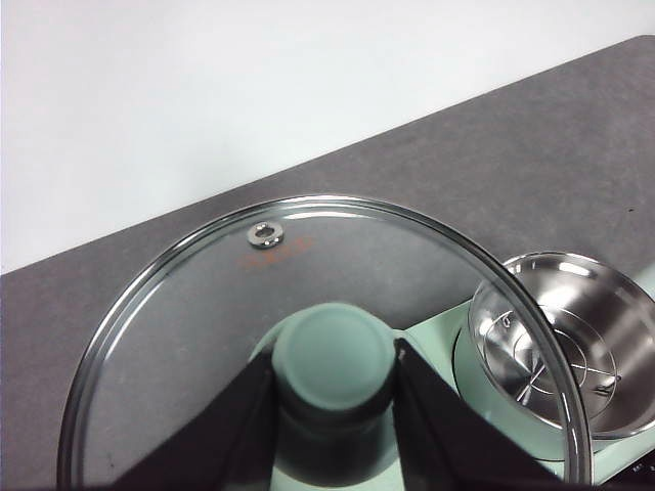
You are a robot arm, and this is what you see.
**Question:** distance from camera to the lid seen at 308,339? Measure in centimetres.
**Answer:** Somewhere near 10.8 centimetres.

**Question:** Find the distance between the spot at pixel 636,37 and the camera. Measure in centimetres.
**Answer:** I'd say 84.0 centimetres.

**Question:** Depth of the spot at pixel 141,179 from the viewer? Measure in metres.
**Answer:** About 0.576 metres from the camera.

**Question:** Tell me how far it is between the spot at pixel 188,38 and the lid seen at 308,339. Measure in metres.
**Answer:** My estimate is 0.458 metres.

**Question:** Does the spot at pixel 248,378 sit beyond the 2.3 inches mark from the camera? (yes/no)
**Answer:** yes

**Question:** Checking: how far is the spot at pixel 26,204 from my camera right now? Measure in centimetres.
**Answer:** 52.8 centimetres.

